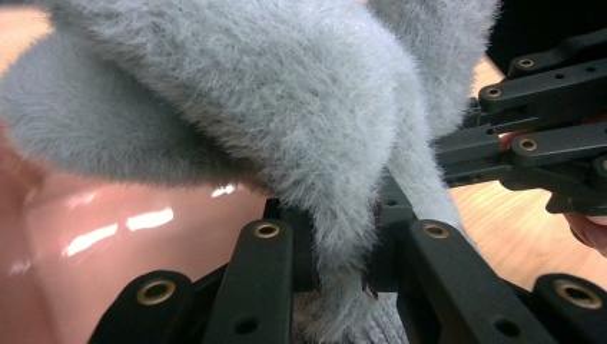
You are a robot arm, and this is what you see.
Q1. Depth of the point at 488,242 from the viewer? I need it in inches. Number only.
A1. 13.9

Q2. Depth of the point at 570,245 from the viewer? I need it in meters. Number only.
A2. 0.401

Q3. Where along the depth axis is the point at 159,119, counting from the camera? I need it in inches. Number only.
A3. 3.6

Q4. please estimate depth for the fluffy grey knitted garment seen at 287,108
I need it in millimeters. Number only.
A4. 75

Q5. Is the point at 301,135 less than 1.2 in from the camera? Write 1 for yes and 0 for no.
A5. 0

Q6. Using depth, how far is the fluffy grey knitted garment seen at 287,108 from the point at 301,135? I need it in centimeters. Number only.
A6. 0.7

